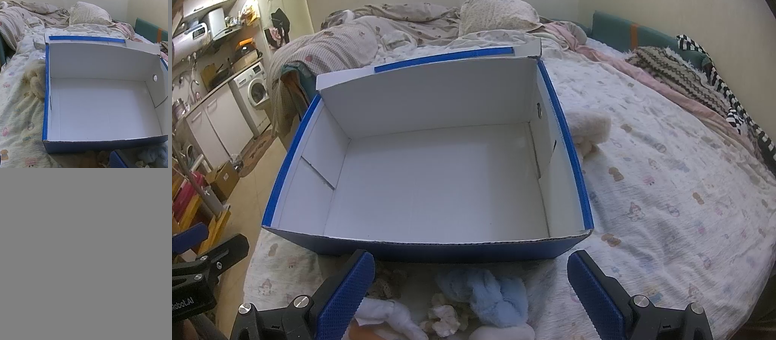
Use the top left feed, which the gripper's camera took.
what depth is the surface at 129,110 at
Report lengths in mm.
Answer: 352 mm
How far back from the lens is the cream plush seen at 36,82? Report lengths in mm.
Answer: 341 mm
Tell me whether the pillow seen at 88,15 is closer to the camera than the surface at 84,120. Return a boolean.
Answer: false
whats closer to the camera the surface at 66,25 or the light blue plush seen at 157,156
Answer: the light blue plush seen at 157,156
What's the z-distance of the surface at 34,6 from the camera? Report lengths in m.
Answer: 1.263 m
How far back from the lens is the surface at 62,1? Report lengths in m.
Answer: 1.418 m
